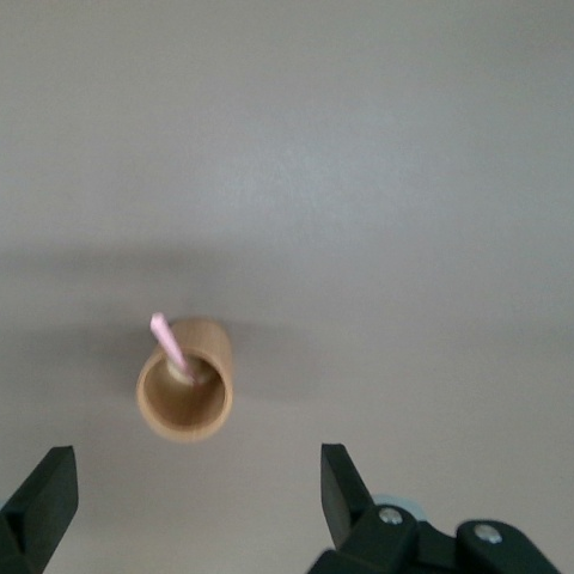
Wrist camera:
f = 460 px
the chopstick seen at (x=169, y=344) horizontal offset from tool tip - 0.04 m to the left.
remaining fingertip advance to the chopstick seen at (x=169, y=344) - 0.22 m.
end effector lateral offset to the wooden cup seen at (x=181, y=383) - 0.04 m to the left.
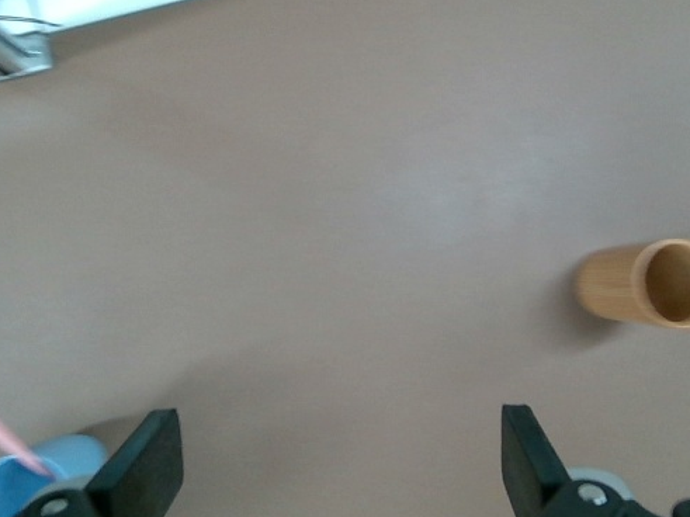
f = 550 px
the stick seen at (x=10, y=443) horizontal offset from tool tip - 0.30 m to the left.
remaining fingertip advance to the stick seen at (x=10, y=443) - 0.28 m.
